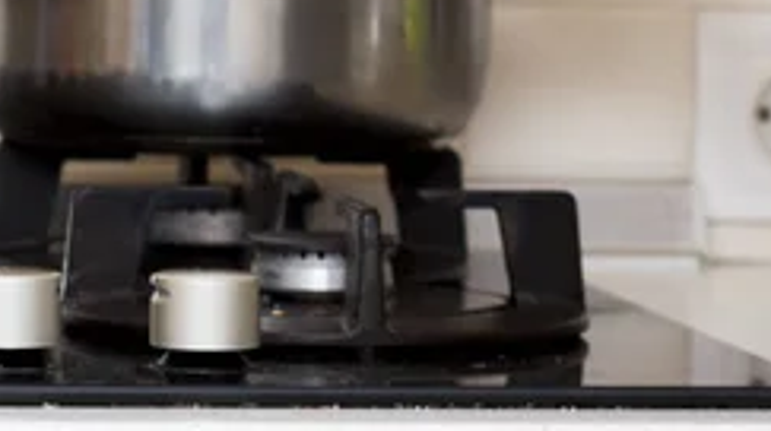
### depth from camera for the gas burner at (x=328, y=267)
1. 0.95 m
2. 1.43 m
2

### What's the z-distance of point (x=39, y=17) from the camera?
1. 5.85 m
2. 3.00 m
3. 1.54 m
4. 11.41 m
3

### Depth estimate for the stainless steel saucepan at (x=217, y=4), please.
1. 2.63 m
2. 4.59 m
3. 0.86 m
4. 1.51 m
4

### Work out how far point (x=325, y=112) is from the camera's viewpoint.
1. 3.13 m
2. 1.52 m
2

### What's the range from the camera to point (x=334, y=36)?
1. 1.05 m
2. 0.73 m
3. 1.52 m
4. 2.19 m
3

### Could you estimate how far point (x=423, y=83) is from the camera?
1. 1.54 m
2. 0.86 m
1

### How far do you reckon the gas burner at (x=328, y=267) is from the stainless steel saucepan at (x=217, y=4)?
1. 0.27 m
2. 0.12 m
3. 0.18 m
2

